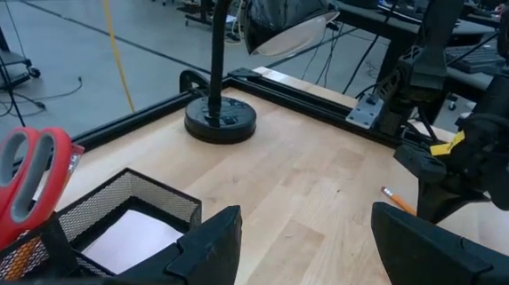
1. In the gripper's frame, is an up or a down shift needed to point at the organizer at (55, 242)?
down
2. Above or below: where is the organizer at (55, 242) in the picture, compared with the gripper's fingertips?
below
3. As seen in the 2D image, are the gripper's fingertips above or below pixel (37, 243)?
above
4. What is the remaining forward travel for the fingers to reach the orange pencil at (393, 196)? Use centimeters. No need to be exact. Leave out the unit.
30
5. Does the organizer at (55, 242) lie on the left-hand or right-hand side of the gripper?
left
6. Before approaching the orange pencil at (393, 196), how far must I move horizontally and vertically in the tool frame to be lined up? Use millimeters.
right 166, down 144
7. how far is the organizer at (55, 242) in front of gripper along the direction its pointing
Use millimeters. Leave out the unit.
97
